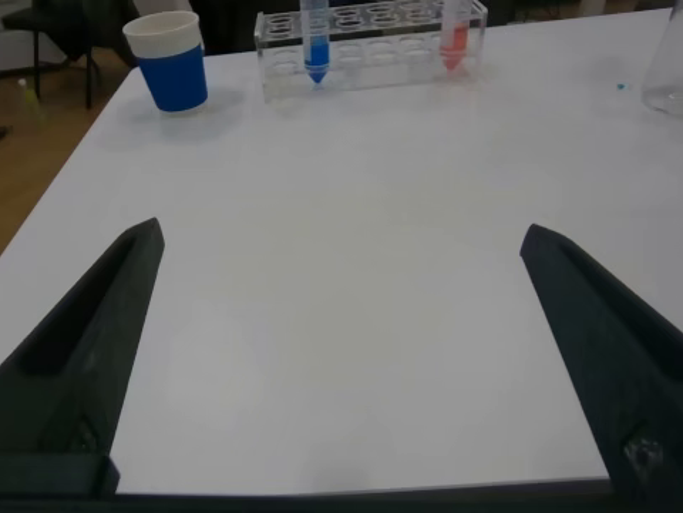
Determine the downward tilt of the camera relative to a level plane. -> 44°
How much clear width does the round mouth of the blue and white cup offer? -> 0.064 meters
